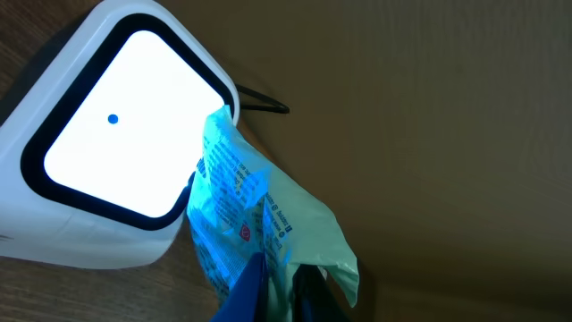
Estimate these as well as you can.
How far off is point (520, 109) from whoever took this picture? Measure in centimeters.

22.9 centimeters.

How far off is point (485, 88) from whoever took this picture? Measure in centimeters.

22.1 centimeters.

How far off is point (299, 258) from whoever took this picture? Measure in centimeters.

8.1 centimeters.

